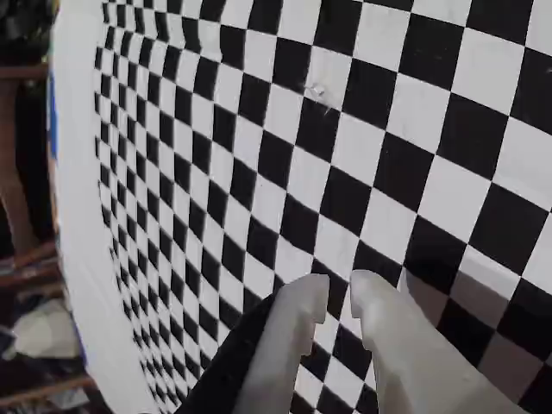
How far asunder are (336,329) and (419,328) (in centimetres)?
10.3

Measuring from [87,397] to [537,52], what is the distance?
1.351 metres

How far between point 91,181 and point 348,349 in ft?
1.083

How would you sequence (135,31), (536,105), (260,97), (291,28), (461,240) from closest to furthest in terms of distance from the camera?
(536,105), (461,240), (291,28), (260,97), (135,31)

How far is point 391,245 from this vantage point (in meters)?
0.157

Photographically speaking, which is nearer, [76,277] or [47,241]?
[76,277]

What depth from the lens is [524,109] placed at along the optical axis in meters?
0.112

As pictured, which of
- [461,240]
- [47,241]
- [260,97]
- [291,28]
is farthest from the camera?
[47,241]

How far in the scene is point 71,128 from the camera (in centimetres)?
44.5

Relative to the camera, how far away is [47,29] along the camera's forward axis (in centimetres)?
78.5

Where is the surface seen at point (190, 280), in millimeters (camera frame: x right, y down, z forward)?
(-74, 47, 279)

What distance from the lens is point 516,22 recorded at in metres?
0.107

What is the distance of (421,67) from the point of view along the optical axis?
134 millimetres

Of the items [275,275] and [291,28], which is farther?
[275,275]

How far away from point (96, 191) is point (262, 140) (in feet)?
0.909

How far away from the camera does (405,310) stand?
0.314 feet

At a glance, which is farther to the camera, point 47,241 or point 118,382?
point 47,241

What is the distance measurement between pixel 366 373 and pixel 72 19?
0.444m

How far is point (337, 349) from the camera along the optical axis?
0.625 ft

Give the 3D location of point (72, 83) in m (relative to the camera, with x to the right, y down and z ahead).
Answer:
(-0.249, -0.126, 0.421)

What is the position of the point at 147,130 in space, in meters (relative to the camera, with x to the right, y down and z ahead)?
(-0.106, -0.047, 0.288)

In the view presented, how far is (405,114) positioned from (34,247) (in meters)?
0.791

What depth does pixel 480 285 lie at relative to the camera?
0.133m
